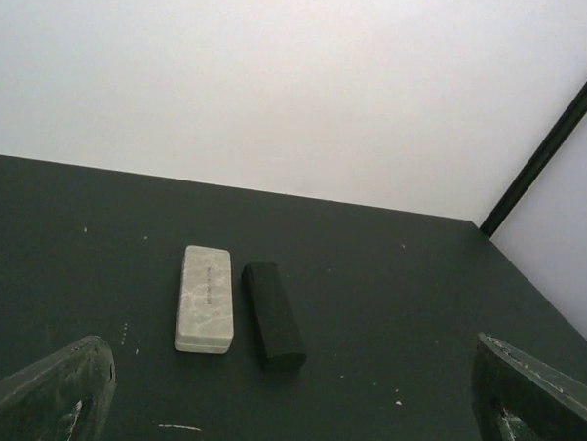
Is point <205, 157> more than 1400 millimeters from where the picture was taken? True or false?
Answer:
false
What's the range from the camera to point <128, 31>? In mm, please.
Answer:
583 millimeters
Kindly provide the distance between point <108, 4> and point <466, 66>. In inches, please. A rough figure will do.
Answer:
25 inches
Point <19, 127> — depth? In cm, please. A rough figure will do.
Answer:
63 centimeters
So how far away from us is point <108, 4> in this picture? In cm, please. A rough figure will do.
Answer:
56 centimeters
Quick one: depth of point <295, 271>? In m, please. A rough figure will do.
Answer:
0.64 meters
